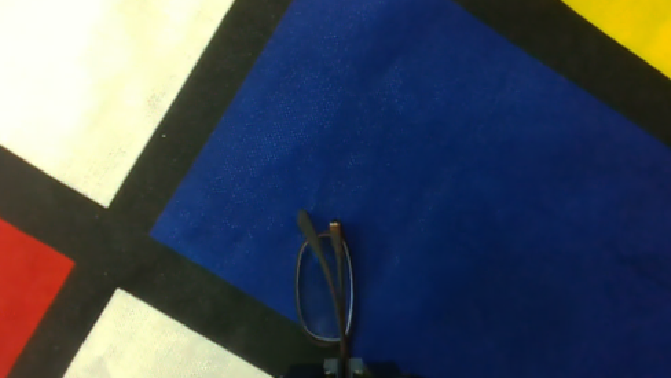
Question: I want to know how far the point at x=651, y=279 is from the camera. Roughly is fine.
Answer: 11 in.

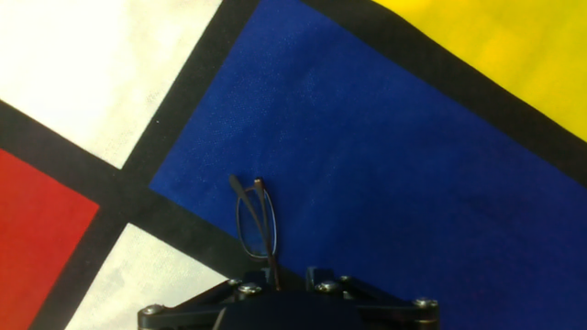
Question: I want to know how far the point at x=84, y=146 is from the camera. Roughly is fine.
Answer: 11 in.

